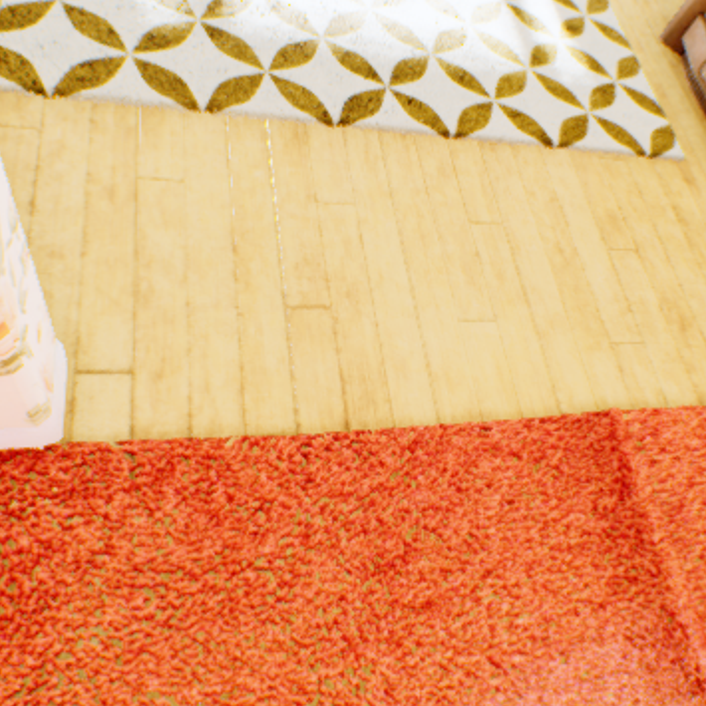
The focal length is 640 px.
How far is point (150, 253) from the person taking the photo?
2.31 m

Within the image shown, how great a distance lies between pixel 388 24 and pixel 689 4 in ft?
6.38

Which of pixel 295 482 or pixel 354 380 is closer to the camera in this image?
pixel 295 482

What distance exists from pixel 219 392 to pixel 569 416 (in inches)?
51.4

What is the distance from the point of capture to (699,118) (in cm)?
362

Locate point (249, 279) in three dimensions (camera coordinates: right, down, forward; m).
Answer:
(-0.38, -0.28, 2.37)

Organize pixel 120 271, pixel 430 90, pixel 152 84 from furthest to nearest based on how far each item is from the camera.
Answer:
1. pixel 430 90
2. pixel 152 84
3. pixel 120 271

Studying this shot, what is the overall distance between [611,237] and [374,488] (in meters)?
1.75

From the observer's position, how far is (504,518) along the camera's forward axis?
215 cm

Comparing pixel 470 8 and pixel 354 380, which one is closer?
pixel 354 380

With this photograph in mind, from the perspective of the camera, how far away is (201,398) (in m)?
2.12

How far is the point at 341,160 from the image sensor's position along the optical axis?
9.03ft

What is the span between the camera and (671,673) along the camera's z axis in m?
2.04

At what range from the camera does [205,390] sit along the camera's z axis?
2.13 m

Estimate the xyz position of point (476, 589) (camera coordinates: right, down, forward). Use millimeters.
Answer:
(399, 752, 2045)

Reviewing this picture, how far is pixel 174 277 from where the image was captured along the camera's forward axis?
7.53 ft

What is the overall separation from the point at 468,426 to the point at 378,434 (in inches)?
13.3

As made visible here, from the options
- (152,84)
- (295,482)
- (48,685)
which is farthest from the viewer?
(152,84)

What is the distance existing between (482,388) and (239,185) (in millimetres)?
1250

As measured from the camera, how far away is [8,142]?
238 cm

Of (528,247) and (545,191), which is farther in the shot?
(545,191)

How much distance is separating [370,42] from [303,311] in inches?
63.7

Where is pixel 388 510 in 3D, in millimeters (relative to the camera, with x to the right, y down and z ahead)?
(121, 503, 2072)
